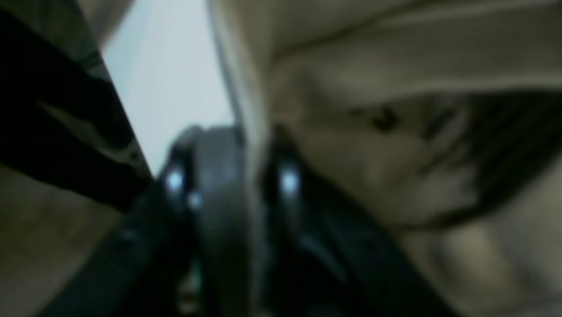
Say the depth of point <6, 296>. I need it in metres. Answer: 1.377 m.
Say the depth of point <394, 282>. I need it in metres. Answer: 0.073 m.
Say the depth of point <160, 12>. I need it in metres. Answer: 0.309 m.
Say the depth of point <64, 231>. I need it in metres. Answer: 1.367 m.
